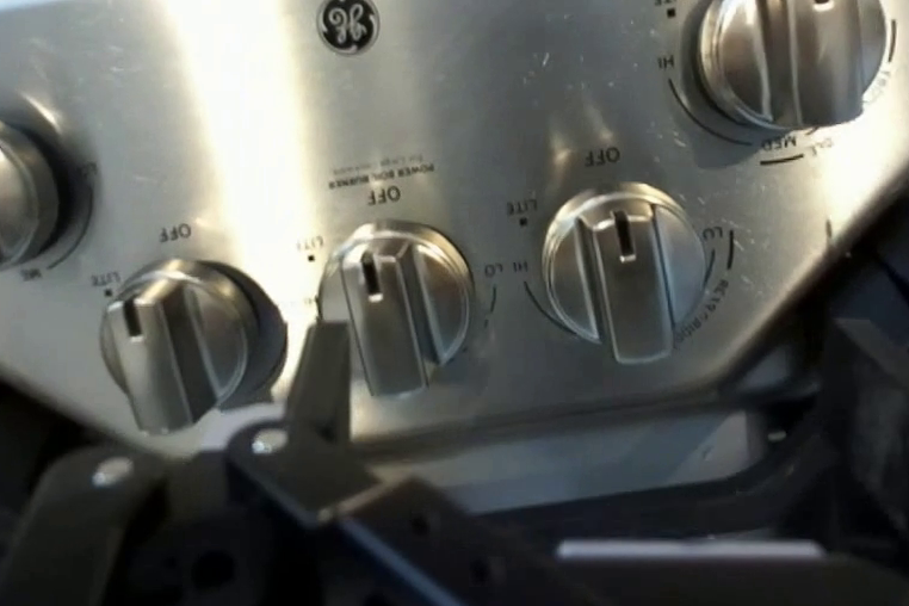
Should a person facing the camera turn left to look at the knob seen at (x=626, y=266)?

yes

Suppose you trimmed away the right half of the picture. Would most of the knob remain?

no

